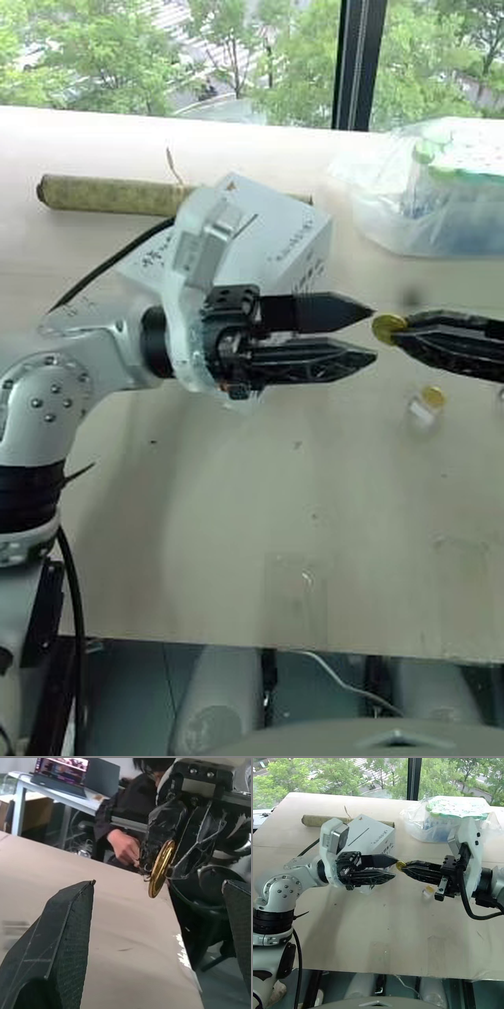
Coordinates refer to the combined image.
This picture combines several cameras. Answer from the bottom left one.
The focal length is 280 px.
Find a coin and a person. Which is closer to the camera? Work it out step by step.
Coin: at (160, 867), depth ≈ 12.2 cm
Person: at (133, 810), depth ≈ 93.4 cm
Comparison: 12.2 < 93.4
Closer: coin
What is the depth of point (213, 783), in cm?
16.6
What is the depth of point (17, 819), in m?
1.422
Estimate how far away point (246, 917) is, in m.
0.084
